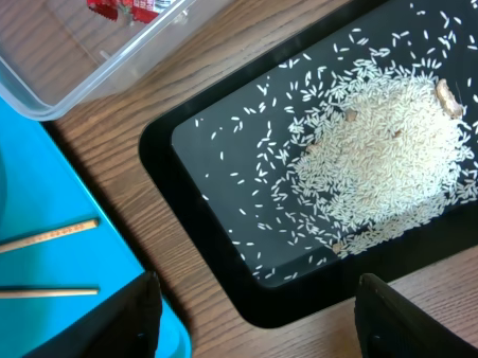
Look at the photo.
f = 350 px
**Question:** How far would my fingertips travel in a straight line to get to the wooden chopstick at (88, 225)?
**Answer:** about 262 mm

